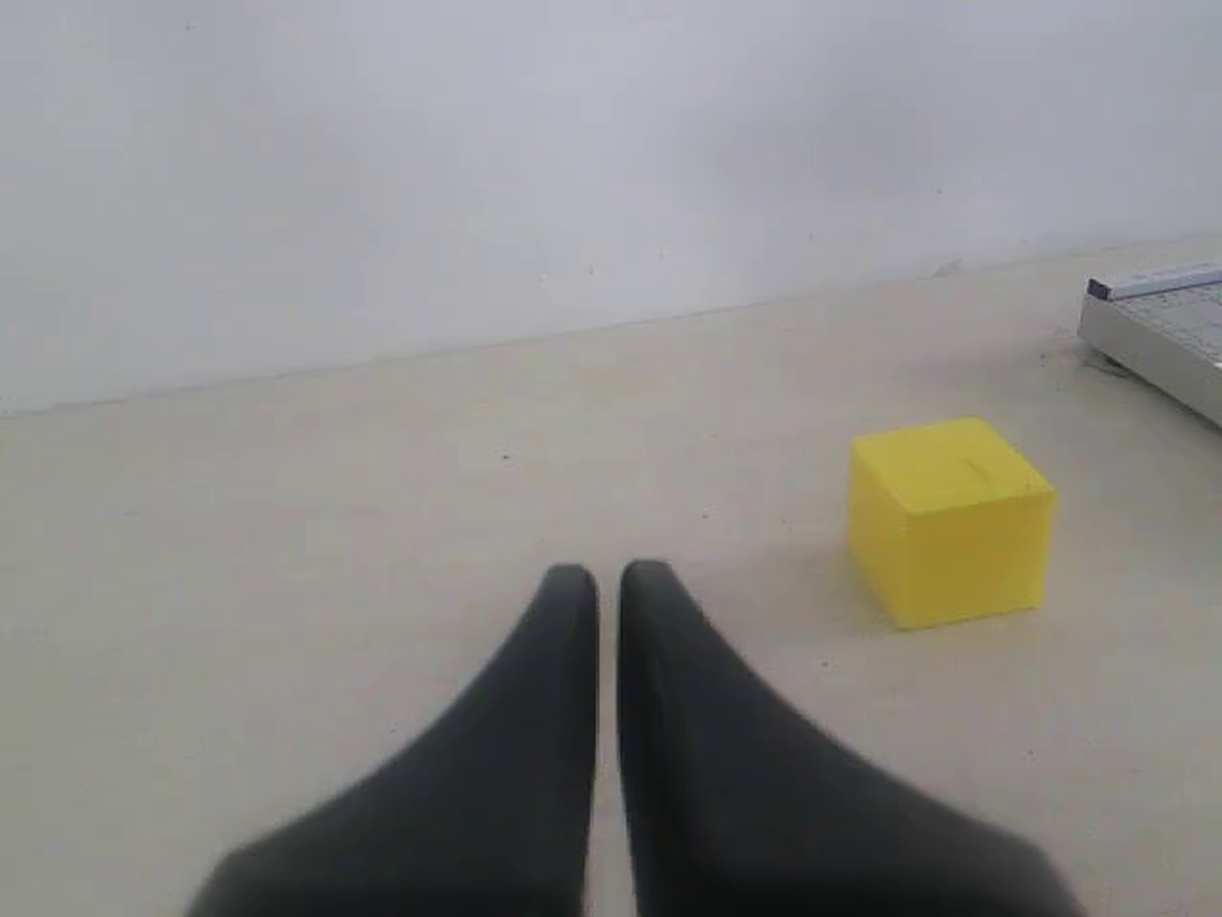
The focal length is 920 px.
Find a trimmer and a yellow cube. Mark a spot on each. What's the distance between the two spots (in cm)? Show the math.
Trimmer: at (1165, 335), depth ≈ 51.7 cm
Yellow cube: at (949, 522), depth ≈ 36.5 cm
Gap across the image ≈ 19.7 cm
Depth gap = 51.7 - 36.5 = 15.2 cm
Distance = √(gap across the image² + depth gap²) = √(19.7² + 15.2²) = 24.9 cm
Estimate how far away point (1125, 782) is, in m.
0.318
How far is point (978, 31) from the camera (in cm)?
62.9
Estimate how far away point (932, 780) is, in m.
0.325
